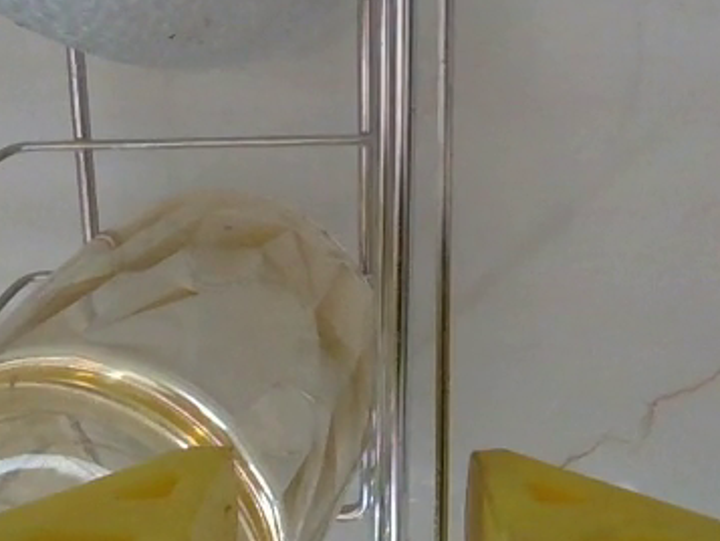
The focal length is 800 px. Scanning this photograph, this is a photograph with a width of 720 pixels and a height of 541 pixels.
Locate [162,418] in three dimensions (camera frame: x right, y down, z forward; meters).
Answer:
(-0.026, 0.020, 0.107)

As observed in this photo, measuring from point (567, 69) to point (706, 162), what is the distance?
38mm

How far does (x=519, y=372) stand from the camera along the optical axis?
0.201 m

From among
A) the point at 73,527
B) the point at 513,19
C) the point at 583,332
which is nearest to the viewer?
the point at 73,527

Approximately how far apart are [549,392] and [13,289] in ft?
0.471

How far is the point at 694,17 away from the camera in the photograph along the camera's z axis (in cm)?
17.0

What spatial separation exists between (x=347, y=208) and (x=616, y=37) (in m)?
0.073

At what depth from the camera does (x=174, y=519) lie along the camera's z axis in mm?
74

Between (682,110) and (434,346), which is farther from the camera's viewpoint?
(434,346)

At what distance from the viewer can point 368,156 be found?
0.188 meters

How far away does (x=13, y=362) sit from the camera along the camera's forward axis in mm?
109

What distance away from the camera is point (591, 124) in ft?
0.590

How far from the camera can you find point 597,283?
0.192 m

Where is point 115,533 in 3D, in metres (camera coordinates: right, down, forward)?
(-0.022, 0.023, 0.072)

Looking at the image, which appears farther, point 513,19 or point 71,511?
point 513,19

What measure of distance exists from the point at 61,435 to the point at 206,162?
0.324ft

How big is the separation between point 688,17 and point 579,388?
91 mm

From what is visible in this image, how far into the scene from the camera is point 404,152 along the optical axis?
7.32 inches

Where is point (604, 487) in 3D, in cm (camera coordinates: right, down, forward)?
(2.4, 2.2, 8.2)

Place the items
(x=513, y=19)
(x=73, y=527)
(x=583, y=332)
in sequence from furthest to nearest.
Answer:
(x=583, y=332), (x=513, y=19), (x=73, y=527)

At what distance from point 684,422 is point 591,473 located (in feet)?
0.086

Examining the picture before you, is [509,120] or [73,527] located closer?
[73,527]

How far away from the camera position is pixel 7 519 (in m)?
0.074
